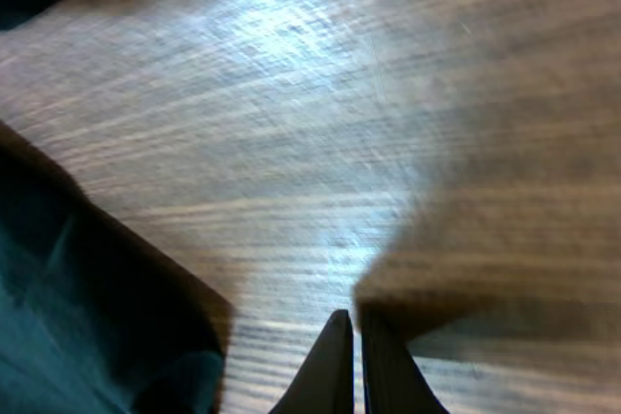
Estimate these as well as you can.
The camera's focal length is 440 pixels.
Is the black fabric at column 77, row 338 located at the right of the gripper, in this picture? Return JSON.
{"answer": false}
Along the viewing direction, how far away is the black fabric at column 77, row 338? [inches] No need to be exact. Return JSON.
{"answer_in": 5}
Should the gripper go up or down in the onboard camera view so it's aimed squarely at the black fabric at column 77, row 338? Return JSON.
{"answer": "down"}
